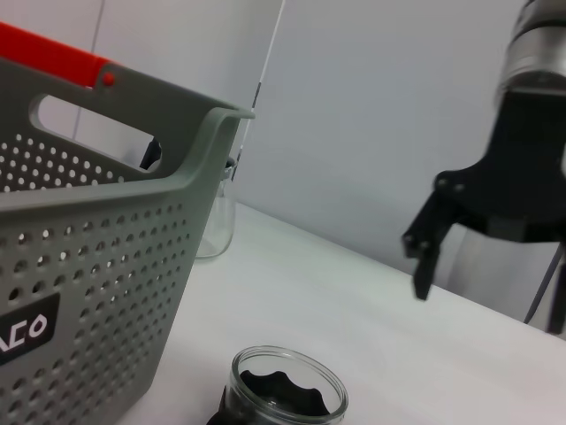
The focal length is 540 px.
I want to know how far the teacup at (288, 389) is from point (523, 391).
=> 11.9 inches
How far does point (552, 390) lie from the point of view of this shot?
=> 22.2 inches
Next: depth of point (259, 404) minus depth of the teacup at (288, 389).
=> -2.2 inches
